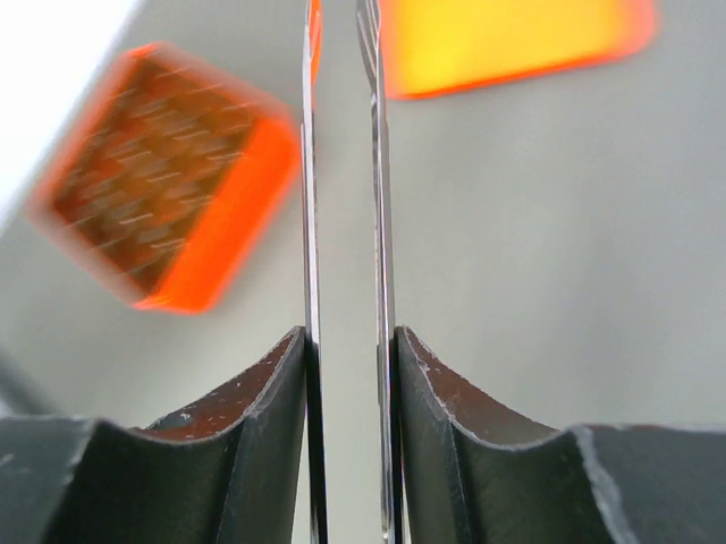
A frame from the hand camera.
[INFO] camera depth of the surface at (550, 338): 11.7 inches
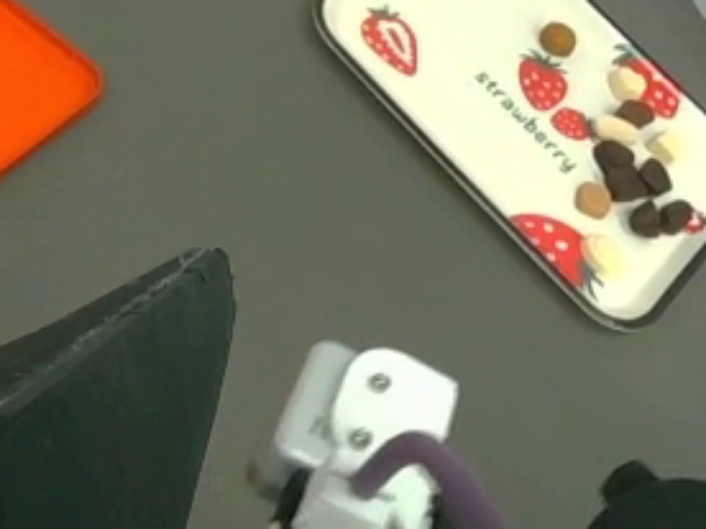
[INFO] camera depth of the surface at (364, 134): 28.6 inches
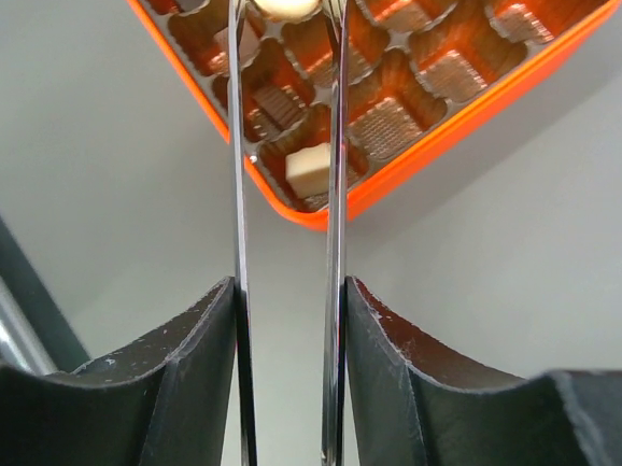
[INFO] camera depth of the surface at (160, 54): 10.5 inches
